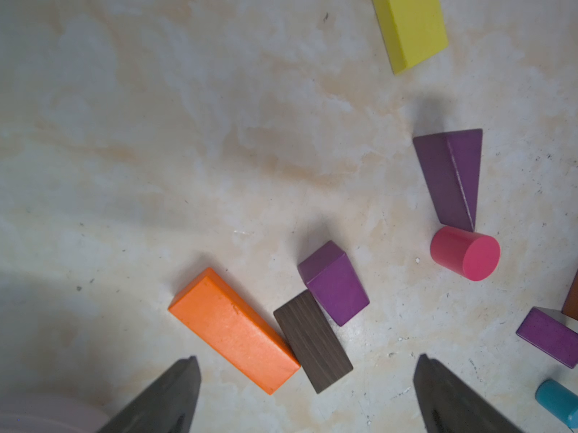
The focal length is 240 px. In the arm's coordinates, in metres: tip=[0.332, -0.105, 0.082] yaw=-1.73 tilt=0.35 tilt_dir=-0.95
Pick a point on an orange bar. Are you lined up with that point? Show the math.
Orange bar: pixel (206, 305)
Spot straight below the gripper: (273, 284)
Error right in the image ~ -0.041 m
Error up in the image ~ -0.002 m
Image right, in the arm's axes = (cos(yaw), sin(yaw)) = (cos(-1.73), sin(-1.73)) = (-0.159, -0.987)
Image up, in the arm's axes = (-sin(yaw), cos(yaw)) = (0.987, -0.159)
Move = error right * image right + error up * image up = -0.041 * (-0.159, -0.987) + (-0.002) * (0.987, -0.159) = (0.005, 0.041) m
Target = tip + move = (0.332, -0.105) + (0.005, 0.041) = (0.337, -0.064) m
Length of the move = sqrt(0.005**2 + 0.041**2) = 0.041 m
Lined up (within 0.02 m)? 0.041 >= 0.02, so no
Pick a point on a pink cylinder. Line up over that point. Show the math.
Pink cylinder: pixel (466, 251)
Spot straight below the gripper: (273, 284)
Error right in the image ~ 0.121 m
Error up in the image ~ 0.021 m
Image right, in the arm's axes = (cos(yaw), sin(yaw)) = (cos(-1.73), sin(-1.73)) = (-0.159, -0.987)
Image up, in the arm's axes = (-sin(yaw), cos(yaw)) = (0.987, -0.159)
Move = error right * image right + error up * image up = 0.121 * (-0.159, -0.987) + 0.021 * (0.987, -0.159) = (0.001, -0.123) m
Target = tip + move = (0.332, -0.105) + (0.001, -0.123) = (0.333, -0.228) m
Length of the move = sqrt(0.001**2 + (-0.123)**2) = 0.123 m
Already lined up (within 0.02 m)? 0.123 >= 0.02, so no
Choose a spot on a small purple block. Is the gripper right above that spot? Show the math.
Small purple block: pixel (326, 271)
Spot straight below the gripper: (273, 284)
Error right in the image ~ 0.029 m
Error up in the image ~ 0.016 m
Image right, in the arm's axes = (cos(yaw), sin(yaw)) = (cos(-1.73), sin(-1.73)) = (-0.159, -0.987)
Image up, in the arm's axes = (-sin(yaw), cos(yaw)) = (0.987, -0.159)
Move = error right * image right + error up * image up = 0.029 * (-0.159, -0.987) + 0.016 * (0.987, -0.159) = (0.011, -0.031) m
Target = tip + move = (0.332, -0.105) + (0.011, -0.031) = (0.343, -0.136) m
Length of the move = sqrt(0.011**2 + (-0.031)**2) = 0.033 m
Lined up (within 0.02 m)? 0.033 >= 0.02, so no
